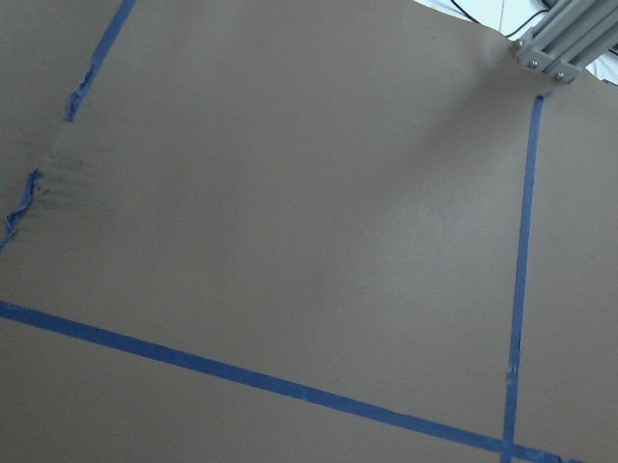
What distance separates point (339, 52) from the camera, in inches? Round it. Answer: 17 in
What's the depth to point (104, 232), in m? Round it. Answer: 0.32 m
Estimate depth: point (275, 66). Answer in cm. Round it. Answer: 40 cm
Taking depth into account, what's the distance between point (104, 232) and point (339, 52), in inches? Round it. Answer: 10 in
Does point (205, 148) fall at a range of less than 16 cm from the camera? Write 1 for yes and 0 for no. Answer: 0
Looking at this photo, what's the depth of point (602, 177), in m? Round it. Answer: 0.45 m
